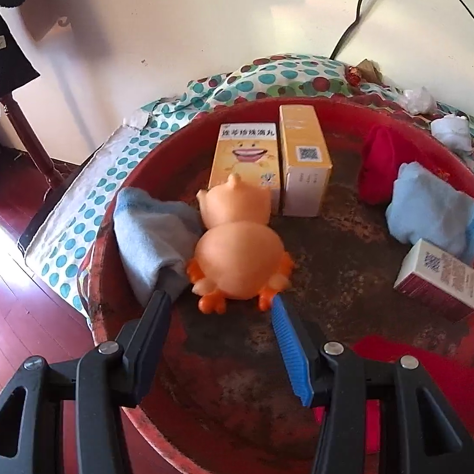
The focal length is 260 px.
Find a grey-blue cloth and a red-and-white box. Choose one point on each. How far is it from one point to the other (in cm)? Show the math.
Grey-blue cloth: at (159, 234), depth ≈ 14.6 cm
Red-and-white box: at (434, 277), depth ≈ 12.2 cm
Offset across the image ≈ 16.9 cm
Depth offset = 14.6 - 12.2 = 2.4 cm
Total distance = sqrt(offset across the image^2 + depth offset^2) = sqrt(16.9^2 + 2.4^2) = 17.1 cm
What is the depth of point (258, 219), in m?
0.16
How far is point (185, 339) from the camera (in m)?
0.15
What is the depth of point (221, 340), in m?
0.15
